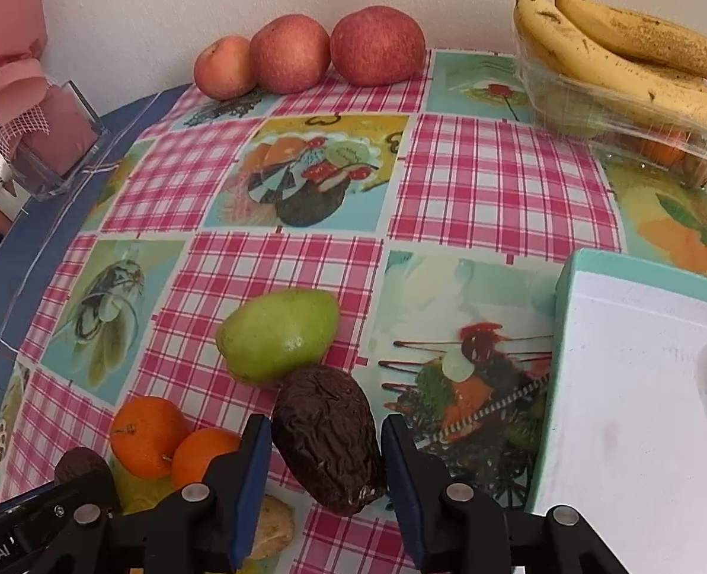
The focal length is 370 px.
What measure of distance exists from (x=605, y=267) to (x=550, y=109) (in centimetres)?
11.5

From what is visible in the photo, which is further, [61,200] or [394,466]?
[61,200]

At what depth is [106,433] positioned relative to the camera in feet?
0.522

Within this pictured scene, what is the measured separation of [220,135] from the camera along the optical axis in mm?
274

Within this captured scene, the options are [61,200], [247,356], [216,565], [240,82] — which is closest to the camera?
[216,565]

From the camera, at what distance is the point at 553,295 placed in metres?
0.148

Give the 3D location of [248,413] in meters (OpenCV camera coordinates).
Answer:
(-0.047, 0.057, 0.152)

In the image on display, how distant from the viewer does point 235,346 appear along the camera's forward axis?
0.440 feet

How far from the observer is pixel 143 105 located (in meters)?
0.404

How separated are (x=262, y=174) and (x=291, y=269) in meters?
0.084

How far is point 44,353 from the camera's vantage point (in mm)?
205

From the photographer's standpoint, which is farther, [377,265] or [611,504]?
[377,265]

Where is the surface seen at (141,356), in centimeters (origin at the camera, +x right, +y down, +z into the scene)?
(-12.2, 3.8, 18.2)

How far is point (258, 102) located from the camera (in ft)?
0.990

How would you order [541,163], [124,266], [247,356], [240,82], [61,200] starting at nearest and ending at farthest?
[247,356], [541,163], [124,266], [240,82], [61,200]

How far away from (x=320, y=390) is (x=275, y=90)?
0.919 feet

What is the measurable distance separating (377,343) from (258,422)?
0.070 m

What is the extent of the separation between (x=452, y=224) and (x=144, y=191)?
243 millimetres

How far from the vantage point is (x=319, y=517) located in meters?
0.123

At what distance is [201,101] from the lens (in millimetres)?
341

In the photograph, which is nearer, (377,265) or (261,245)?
(377,265)

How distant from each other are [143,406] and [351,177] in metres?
0.166

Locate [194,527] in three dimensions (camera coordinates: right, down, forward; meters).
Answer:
(-0.033, 0.050, 0.059)
